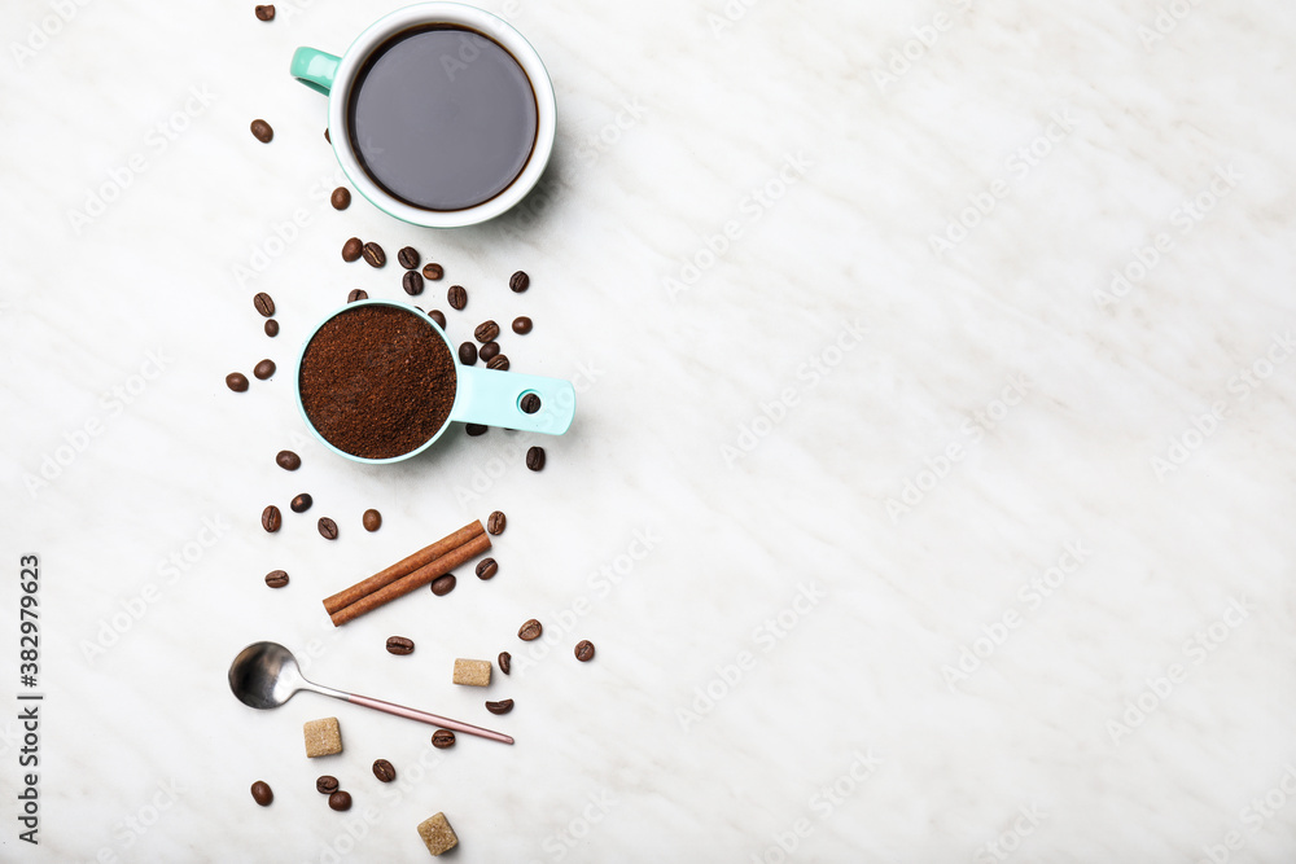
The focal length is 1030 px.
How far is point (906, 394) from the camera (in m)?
0.50
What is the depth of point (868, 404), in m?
0.50
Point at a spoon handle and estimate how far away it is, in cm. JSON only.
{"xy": [427, 718], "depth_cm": 48.4}
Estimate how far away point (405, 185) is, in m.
0.45
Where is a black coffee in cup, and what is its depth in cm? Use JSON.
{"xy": [442, 117], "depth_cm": 44.6}
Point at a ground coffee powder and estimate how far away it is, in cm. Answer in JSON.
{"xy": [377, 381], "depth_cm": 45.6}
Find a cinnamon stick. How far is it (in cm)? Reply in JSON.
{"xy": [403, 568], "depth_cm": 48.7}
